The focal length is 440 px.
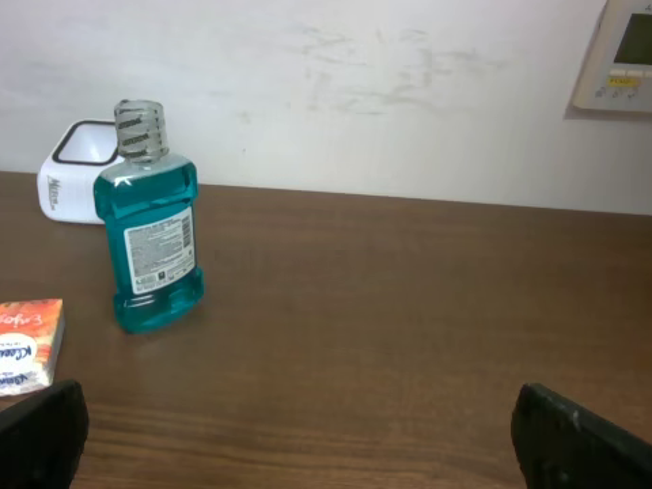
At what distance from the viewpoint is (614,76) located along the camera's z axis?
581 mm

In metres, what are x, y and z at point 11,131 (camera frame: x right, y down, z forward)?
(-0.440, -0.159, 0.584)

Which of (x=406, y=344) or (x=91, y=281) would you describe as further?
(x=91, y=281)

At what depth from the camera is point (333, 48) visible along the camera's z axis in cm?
55.0

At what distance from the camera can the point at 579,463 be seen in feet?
0.251

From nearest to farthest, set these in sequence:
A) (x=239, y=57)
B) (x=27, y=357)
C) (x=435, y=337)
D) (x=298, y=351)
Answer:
(x=27, y=357)
(x=298, y=351)
(x=435, y=337)
(x=239, y=57)

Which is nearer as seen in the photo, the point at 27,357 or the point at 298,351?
the point at 27,357

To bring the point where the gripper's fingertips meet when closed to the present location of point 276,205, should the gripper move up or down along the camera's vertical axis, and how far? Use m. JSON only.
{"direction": "up", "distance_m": 0.086}

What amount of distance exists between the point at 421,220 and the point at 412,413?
1.039 ft

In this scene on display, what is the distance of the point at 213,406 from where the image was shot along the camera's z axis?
0.293m

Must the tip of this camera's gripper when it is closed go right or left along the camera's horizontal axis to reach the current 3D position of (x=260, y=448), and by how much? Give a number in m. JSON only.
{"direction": "left", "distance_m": 0.034}

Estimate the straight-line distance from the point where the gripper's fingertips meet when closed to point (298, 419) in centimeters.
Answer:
21.3

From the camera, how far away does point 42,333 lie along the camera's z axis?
0.961 ft

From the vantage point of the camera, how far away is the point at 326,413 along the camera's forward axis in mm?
298

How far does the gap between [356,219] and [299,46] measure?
227 mm

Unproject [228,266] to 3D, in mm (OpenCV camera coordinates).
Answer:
(-99, 23, 443)

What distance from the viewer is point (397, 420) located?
0.299 m

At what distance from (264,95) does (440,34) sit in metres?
0.232

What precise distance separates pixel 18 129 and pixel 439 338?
24.09 inches

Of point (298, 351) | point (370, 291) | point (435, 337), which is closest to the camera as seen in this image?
point (298, 351)

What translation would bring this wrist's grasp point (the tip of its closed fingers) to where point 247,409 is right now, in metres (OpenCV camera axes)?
(-0.047, 0.077, 0.200)

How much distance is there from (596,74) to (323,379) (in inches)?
20.96

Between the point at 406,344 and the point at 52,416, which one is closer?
the point at 52,416

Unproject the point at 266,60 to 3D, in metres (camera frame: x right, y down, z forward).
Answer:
(-0.076, -0.234, 0.554)

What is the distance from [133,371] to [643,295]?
0.495 m

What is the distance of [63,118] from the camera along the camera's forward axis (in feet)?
1.895

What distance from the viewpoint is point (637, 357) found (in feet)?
1.257
